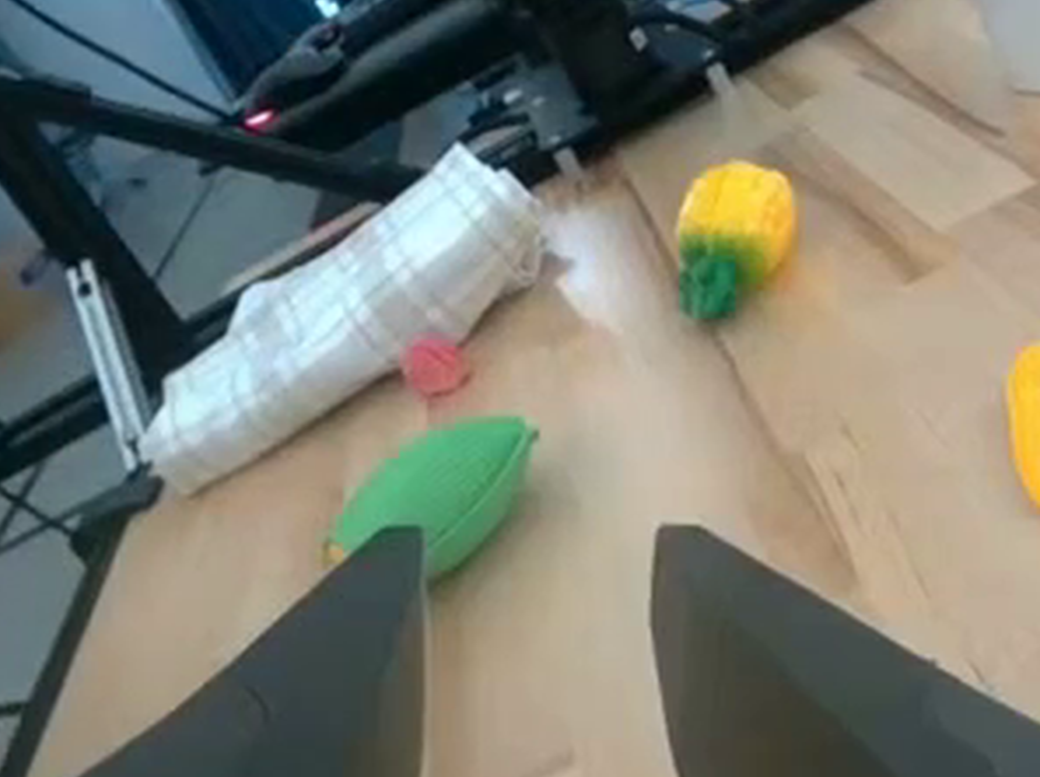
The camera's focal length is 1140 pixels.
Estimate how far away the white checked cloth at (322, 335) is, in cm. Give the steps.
Real size ≈ 25.0 cm
Opposite edges: (145, 457), (527, 196)
Size in the image = sqrt((527 - 145)^2 + (457 - 196)^2) = 463 px
Depth = focal length * real size / size in the image = 1140 * 25.0 / 463 = 61.6 cm
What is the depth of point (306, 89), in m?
1.15
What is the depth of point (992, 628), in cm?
28.3
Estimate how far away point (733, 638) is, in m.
0.08
